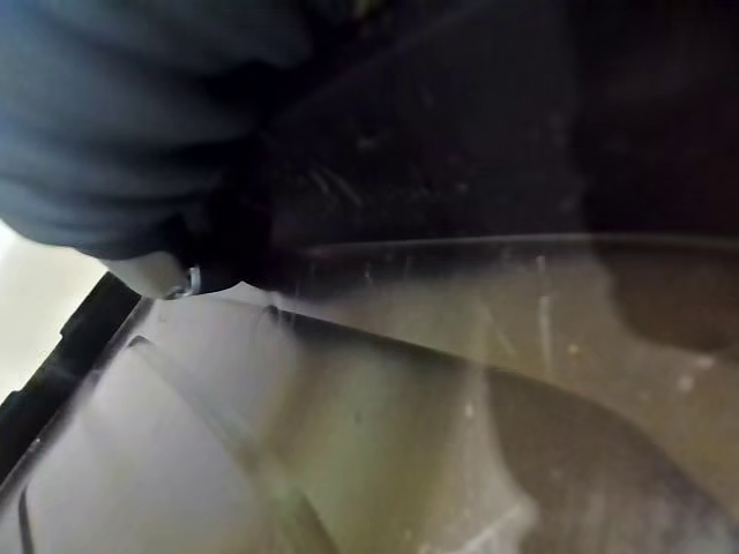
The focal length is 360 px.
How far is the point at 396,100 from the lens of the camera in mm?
88

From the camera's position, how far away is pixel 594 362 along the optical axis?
84 mm

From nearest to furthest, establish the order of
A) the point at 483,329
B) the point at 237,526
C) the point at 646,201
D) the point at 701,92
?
the point at 701,92 < the point at 646,201 < the point at 483,329 < the point at 237,526

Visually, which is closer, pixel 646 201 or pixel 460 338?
pixel 646 201

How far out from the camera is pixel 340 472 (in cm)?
12.0

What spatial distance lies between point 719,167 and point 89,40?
0.12 meters

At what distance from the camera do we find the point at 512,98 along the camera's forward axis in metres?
0.08

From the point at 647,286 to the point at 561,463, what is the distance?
4.4 cm

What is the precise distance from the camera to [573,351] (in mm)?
87

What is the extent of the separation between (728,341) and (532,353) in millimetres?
36

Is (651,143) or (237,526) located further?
(237,526)

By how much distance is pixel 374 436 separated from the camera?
0.12 metres

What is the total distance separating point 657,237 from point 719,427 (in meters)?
0.04

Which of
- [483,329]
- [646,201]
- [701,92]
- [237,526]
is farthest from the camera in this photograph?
[237,526]

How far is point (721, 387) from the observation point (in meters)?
0.07

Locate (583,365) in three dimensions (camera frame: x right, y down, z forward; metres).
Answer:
(0.054, 0.016, 0.085)

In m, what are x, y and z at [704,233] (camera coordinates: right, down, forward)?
(0.076, -0.013, 0.078)

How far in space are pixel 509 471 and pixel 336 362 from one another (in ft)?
0.23

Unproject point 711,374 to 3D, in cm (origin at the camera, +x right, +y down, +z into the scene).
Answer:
(6.8, 1.5, 6.9)

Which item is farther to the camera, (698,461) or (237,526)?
(237,526)

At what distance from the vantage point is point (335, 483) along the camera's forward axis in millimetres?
120

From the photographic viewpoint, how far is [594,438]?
3.08 inches

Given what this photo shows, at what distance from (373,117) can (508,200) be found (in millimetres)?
43
